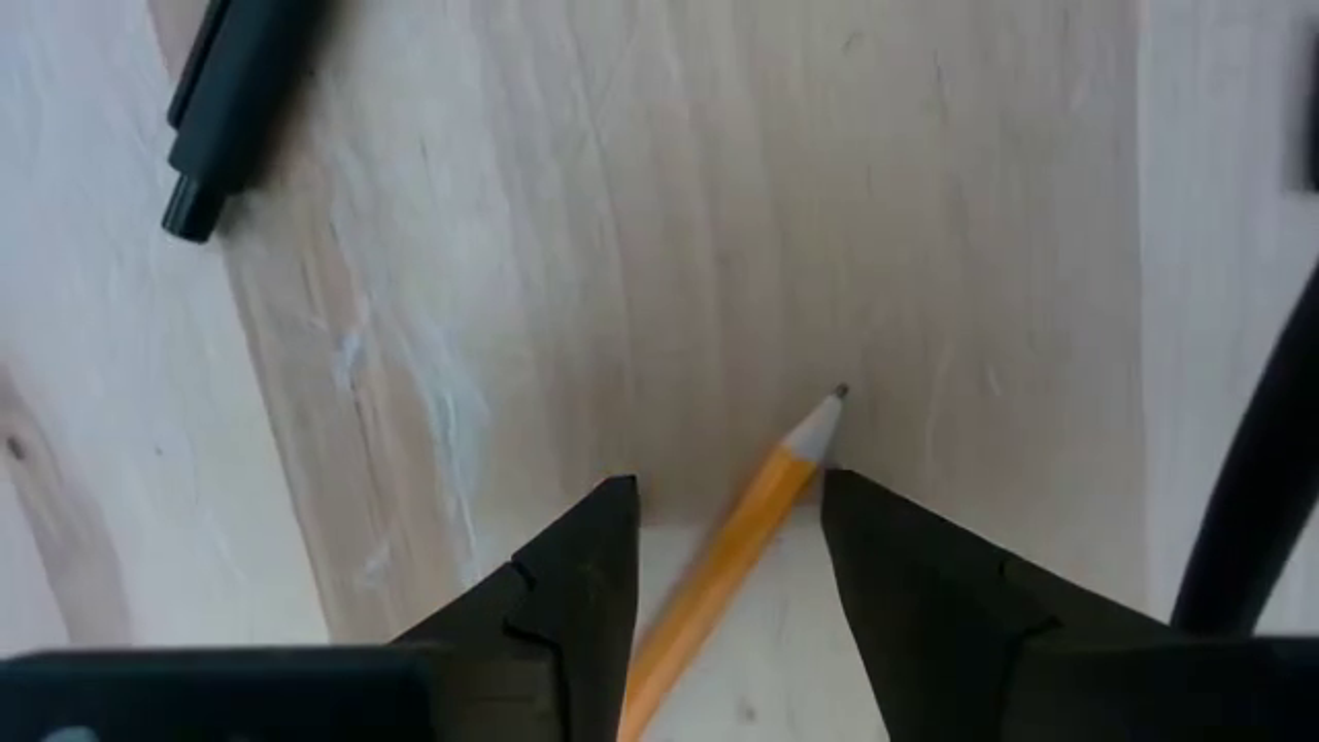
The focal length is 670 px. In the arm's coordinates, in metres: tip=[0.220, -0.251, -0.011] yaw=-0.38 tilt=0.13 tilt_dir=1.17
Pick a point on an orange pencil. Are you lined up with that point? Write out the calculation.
Orange pencil: at (736, 530)
Spot straight below the gripper: (726, 493)
Offset right in the image ~ 0.001 m
Offset up in the image ~ -0.003 m
Image right, in the arm's axes = (cos(yaw), sin(yaw)) = (cos(-0.38), sin(-0.38)) = (0.929, -0.371)
Image up, in the arm's axes = (-sin(yaw), cos(yaw)) = (0.371, 0.929)
Move = offset right * image right + offset up * image up = 0.001 * (0.929, -0.371) + (-0.003) * (0.371, 0.929) = (0.000, -0.003) m
Target = tip + move = (0.220, -0.251) + (0.000, -0.003) = (0.220, -0.254) m
Length of the move = sqrt(0.000**2 + (-0.003)**2) = 0.003 m
Lined up (within 0.02 m)? 0.003 < 0.02, so yes
